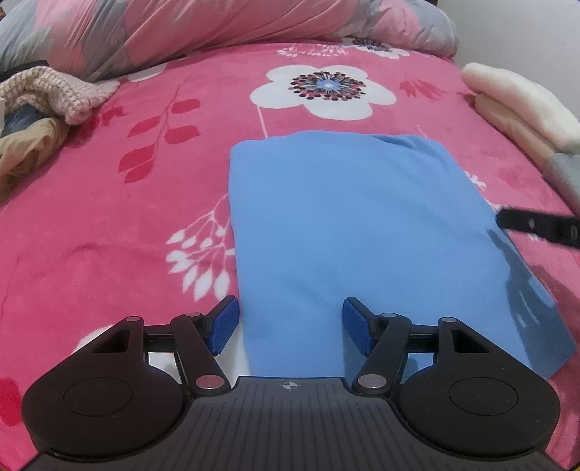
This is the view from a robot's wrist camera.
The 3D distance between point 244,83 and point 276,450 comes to 48.0 cm.
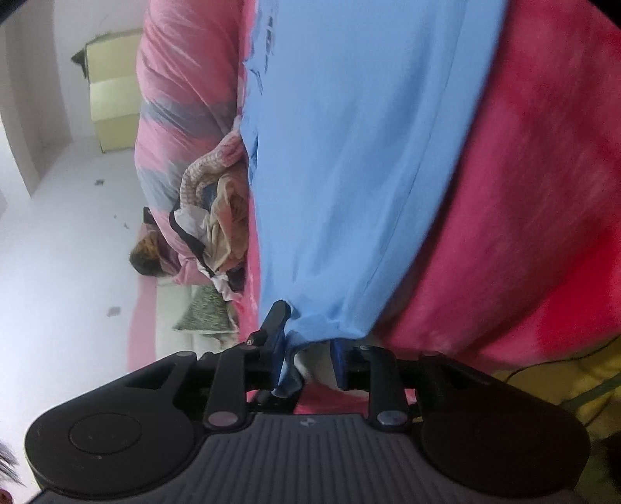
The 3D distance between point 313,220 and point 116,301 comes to 159.2 cm.
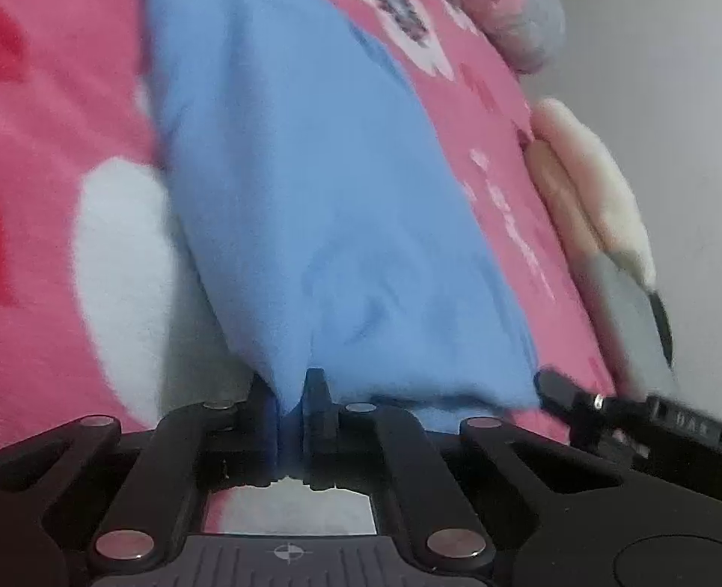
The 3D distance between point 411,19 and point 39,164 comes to 60.5 cm.
